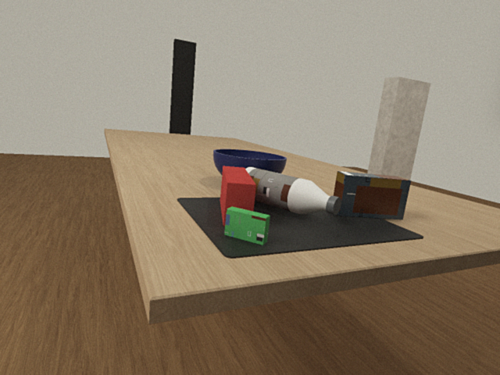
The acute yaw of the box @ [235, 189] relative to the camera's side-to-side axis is 83 deg.
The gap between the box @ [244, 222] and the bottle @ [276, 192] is 0.14 m.
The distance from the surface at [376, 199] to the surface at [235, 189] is 0.29 m.
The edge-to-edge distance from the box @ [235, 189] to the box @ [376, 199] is 0.18 m.
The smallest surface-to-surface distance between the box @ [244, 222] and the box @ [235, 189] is 0.02 m.
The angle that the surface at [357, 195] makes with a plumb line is 0 deg.
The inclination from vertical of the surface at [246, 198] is 0 deg.
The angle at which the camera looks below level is 12 deg.
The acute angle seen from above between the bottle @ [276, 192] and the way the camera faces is 51 deg.
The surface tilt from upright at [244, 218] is 0 deg.
